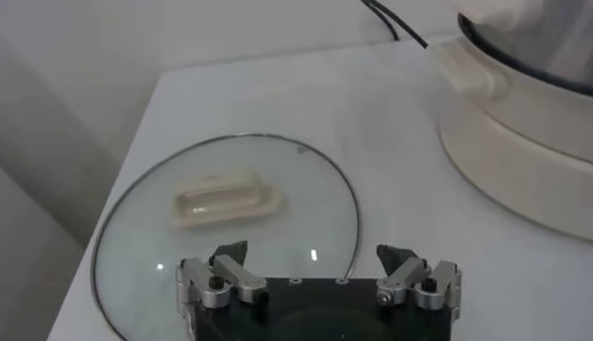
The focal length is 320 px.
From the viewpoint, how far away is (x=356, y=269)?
308 mm

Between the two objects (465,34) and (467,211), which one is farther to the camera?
(467,211)

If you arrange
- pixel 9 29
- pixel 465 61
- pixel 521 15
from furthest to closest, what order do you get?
pixel 9 29
pixel 465 61
pixel 521 15

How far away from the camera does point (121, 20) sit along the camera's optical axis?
54.0 centimetres

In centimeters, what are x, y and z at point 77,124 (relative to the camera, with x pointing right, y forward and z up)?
(-45.3, 66.1, 9.5)

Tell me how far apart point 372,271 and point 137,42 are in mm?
546

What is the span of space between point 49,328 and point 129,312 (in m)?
0.471

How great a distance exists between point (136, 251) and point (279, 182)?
0.551 ft

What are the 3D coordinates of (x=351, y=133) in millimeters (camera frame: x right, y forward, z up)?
(75, 440, 51)

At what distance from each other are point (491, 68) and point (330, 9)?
36.8 cm

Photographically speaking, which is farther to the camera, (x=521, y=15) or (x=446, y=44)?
(x=446, y=44)

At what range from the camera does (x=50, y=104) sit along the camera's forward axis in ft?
2.050

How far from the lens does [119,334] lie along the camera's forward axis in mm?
274

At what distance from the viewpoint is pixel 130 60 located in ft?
1.925

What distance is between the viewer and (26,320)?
1.821 feet

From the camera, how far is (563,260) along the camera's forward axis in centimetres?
29.2

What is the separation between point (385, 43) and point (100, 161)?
2.176ft

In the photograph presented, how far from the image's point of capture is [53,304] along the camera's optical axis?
616 millimetres

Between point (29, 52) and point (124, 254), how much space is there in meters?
0.468

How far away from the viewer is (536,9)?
0.227 metres

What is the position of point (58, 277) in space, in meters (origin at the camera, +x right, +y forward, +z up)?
(-0.474, 0.635, -0.213)

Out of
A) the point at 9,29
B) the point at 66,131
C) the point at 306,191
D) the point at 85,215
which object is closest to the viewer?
the point at 306,191

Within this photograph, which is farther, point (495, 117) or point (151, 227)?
point (151, 227)
